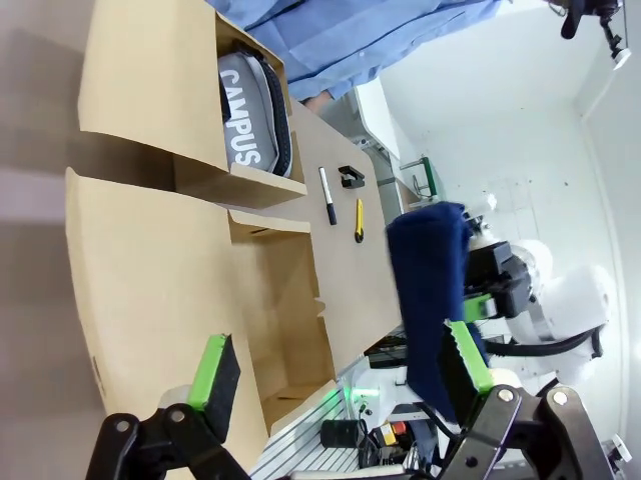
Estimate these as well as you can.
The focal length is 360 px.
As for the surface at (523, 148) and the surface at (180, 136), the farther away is the surface at (523, 148).
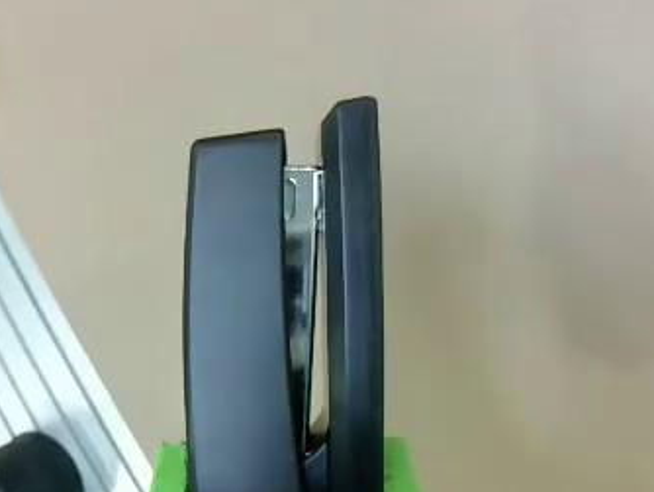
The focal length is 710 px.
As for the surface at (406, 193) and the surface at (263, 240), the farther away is the surface at (406, 193).
